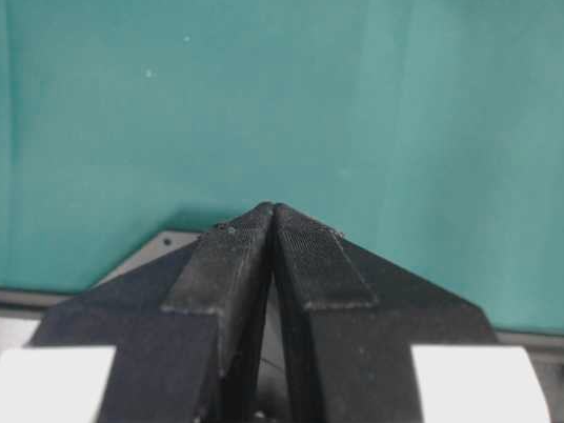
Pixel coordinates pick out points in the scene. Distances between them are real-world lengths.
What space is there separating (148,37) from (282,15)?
0.223ft

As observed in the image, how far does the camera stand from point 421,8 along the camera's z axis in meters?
0.341

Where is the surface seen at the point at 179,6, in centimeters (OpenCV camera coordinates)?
(-5.1, -10.2, 32.9)

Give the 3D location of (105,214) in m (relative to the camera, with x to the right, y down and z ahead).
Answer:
(-0.092, 0.001, 0.349)

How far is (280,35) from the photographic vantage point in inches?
13.26

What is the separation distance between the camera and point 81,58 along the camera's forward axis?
330 mm

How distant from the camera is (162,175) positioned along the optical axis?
1.138 feet

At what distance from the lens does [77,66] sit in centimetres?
33.1

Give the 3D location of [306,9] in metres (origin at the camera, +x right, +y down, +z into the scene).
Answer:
(0.012, -0.101, 0.335)

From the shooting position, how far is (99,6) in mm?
326

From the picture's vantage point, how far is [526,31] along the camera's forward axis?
0.350m

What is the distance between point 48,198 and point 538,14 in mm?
272

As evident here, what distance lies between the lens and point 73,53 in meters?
0.329

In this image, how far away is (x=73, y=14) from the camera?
0.326m
